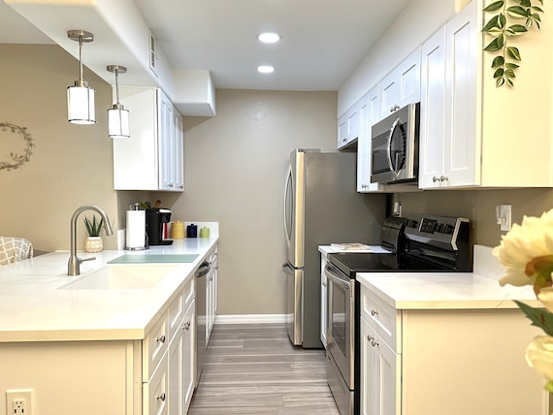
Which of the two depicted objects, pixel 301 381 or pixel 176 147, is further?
pixel 176 147

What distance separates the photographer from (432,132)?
7.14 feet

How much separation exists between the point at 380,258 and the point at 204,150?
2.37 meters

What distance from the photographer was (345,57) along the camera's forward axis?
3464mm

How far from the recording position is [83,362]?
1373 millimetres

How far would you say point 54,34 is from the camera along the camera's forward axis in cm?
212

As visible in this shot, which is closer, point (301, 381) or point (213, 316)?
point (301, 381)

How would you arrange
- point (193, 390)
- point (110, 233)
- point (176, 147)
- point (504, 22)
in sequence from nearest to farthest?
point (504, 22) → point (110, 233) → point (193, 390) → point (176, 147)

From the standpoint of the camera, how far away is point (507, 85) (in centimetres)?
176

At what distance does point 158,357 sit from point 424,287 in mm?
1159

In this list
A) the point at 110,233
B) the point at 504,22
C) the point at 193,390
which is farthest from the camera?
the point at 193,390

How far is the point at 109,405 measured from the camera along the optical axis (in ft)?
4.53

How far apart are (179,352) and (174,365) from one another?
19 cm

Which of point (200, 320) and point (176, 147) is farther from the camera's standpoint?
point (176, 147)

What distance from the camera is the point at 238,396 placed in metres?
2.91

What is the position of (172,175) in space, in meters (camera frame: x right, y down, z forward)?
(-0.90, -0.28, 3.82)

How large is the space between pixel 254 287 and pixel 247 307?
22 cm

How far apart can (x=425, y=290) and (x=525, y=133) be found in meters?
0.76

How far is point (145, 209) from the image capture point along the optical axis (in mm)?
3684

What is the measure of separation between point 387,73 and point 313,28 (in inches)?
21.9

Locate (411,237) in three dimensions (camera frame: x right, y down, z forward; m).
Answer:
(0.91, 0.20, 2.95)

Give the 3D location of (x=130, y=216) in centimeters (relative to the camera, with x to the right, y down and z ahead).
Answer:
(-109, 7, 332)

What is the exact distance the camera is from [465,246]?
2356 millimetres
